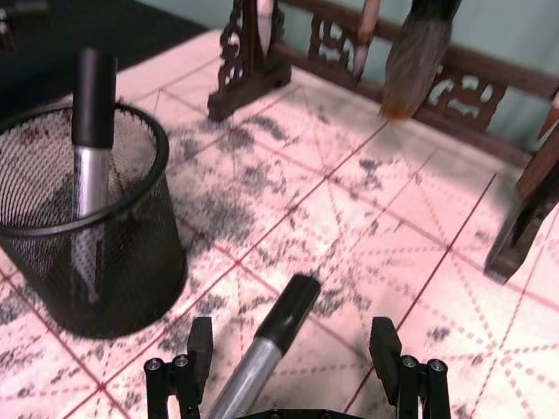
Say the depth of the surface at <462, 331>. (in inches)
The distance from the camera to the surface at <462, 331> is 8.8 in.

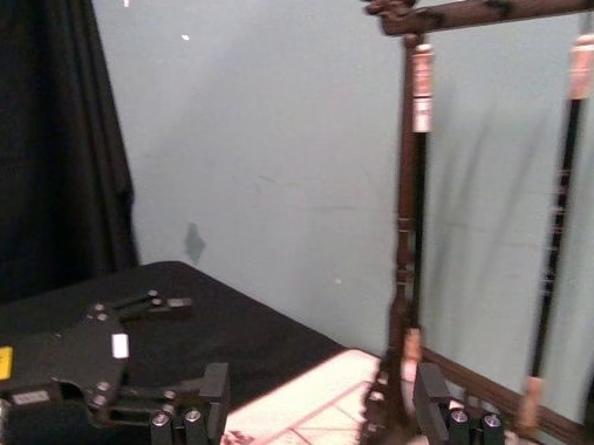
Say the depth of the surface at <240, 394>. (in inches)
The distance from the camera to the surface at <240, 394> is 18.2 in.

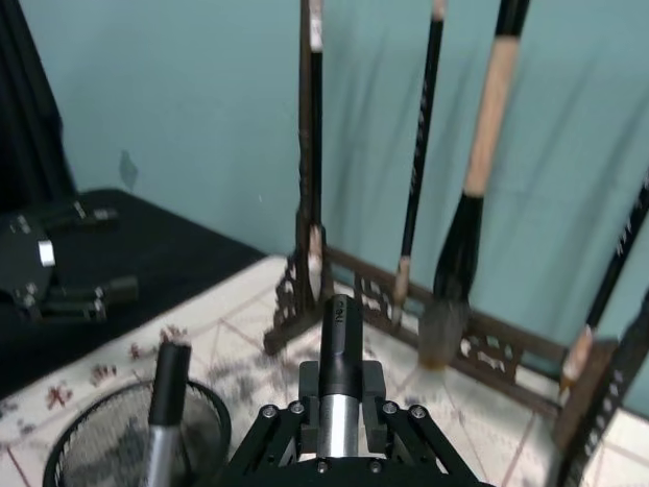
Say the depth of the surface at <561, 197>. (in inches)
The distance from the camera to the surface at <561, 197> is 13.0 in.

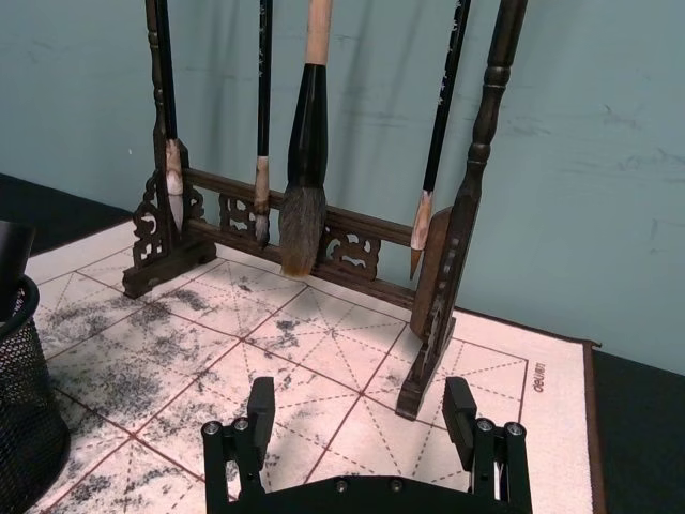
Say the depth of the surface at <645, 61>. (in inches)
The distance from the camera to the surface at <645, 61> is 11.1 in.

